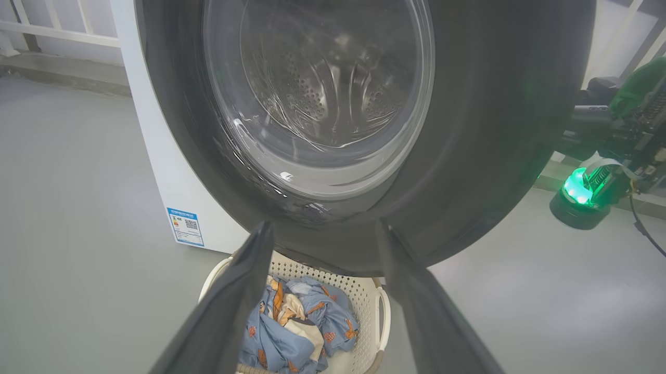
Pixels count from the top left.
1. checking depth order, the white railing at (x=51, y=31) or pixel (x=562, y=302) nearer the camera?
pixel (x=562, y=302)
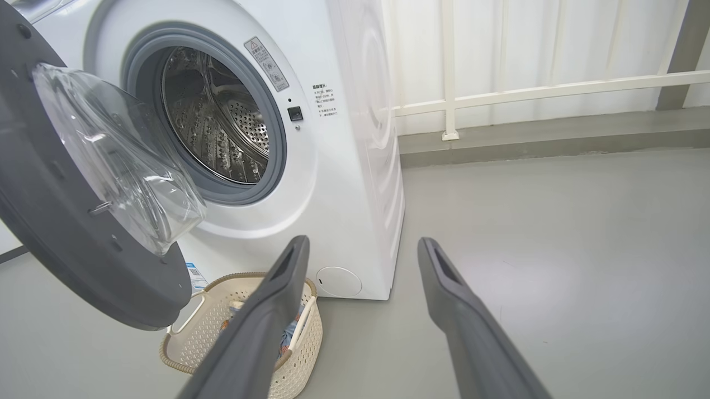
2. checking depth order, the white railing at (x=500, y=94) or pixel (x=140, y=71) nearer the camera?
pixel (x=140, y=71)
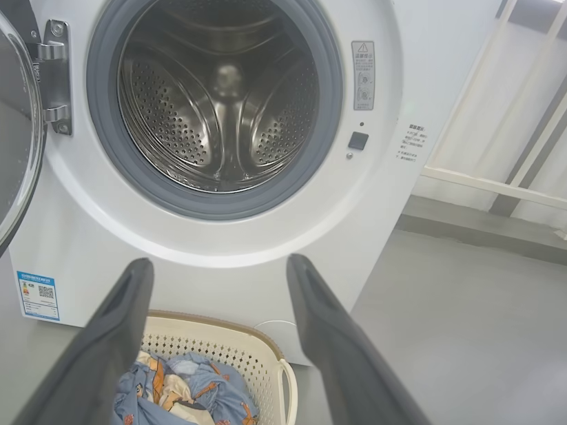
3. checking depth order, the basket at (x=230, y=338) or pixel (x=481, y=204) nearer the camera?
basket at (x=230, y=338)
